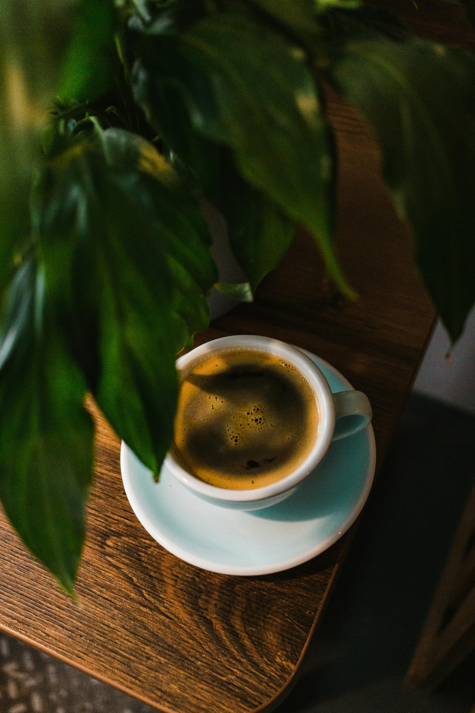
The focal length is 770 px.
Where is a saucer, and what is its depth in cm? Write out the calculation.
Location: (266, 525)
Edges: (148, 531), (370, 484)
Apparent size = √((370 − 148)² + (531 − 484)²) = 227 px
Actual size ≈ 12.8 cm
Depth = focal length × actual size / apparent size = 770 × 12.8 / 227 = 43.4 cm
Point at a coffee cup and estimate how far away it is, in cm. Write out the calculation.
Location: (255, 420)
Edges: (166, 457), (360, 391)
Apparent size = √((360 − 166)² + (457 − 391)²) = 205 px
Actual size ≈ 11.9 cm
Depth = focal length × actual size / apparent size = 770 × 11.9 / 205 = 44.7 cm
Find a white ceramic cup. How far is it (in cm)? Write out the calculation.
Location: (330, 424)
Edges: (197, 495), (325, 378)
Apparent size = √((325 − 197)² + (495 − 378)²) = 173 px
Actual size ≈ 9.7 cm
Depth = focal length × actual size / apparent size = 770 × 9.7 / 173 = 43.2 cm
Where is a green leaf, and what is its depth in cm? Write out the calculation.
Location: (125, 277)
Edges: (105, 132), (156, 471)
Apparent size = √((156 − 105)² + (471 − 132)²) = 343 px
Actual size ≈ 13.4 cm
Depth = focal length × actual size / apparent size = 770 × 13.4 / 343 = 30.1 cm
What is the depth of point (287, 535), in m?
0.428
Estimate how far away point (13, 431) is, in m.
0.317
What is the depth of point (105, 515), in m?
0.457
